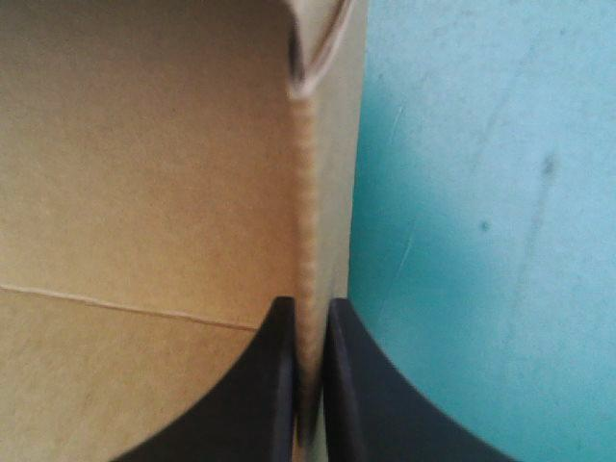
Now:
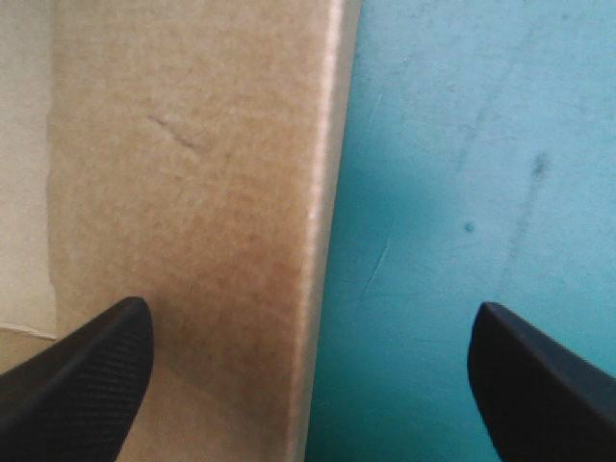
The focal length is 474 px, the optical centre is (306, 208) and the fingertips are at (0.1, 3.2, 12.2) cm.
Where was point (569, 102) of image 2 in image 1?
[572, 107]
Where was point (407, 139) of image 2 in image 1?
[425, 145]
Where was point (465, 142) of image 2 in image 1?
[477, 147]
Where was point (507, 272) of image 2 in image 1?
[525, 268]
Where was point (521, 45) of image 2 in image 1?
[524, 59]
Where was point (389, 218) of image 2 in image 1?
[411, 218]
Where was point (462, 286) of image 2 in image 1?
[482, 281]
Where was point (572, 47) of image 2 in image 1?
[571, 57]
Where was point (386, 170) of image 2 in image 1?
[407, 173]
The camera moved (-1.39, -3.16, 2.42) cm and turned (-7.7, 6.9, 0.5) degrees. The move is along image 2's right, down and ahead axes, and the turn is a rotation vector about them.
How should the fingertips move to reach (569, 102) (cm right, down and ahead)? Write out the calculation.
Same point in image 1: (572, 107)
Lens distortion: small
With the camera's turn undone = (572, 107) rotated by (7.7, -6.9, -0.5) degrees = (508, 44)
Disparity in x = 508 - 569 = -61 px
Pixels from centre = 508 - 306 = 202 px
Depth = (focal length * move right - pixels from centre * move ahead) / disparity = (474 * (-1.39) - 202 * 2.42) / (-61) = (-658.86 - 488.84) / (-61) = -1147.7 / (-61) = 18.8 cm
Right of the camera ~ 10.2 cm
Down from the camera ~ -4.2 cm
From the fingertips = (right, down, depth) - fingertips = (10.2, -4.2, 18.8) - (0.1, 3.2, 12.2) = (10.1, -7.4, 6.6) cm
Would closing now pinch that exact spot? no
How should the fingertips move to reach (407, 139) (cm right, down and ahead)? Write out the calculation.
Same point in image 1: (425, 145)
Lens distortion: small
With the camera's turn undone = (425, 145) rotated by (7.7, -6.9, -0.5) degrees = (367, 80)
Disparity in y = 80 - 139 = -59 px
Pixels from centre = 80 - 208 = -128 px
Depth = (focal length * move down - pixels from centre * move ahead) / disparity = (474 * (-3.16) - (-128) * 2.42) / (-59) = (-1497.84 - (-309.76)) / (-59) = -1188.08 / (-59) = 20.1 cm
Right of the camera = (x - centre x) * depth / focal length = (407 - 306) * 20.1 / 474 = 4.3 cm
Down from the camera = (y - centre y) * depth / focal length = (139 - 208) * 20.1 / 474 = -2.9 cm
From the fingertips = (right, down, depth) - fingertips = (4.3, -2.9, 20.1) - (0.1, 3.2, 12.2) = (4.2, -6.1, 7.9) cm
Would closing now pinch that exact spot? no
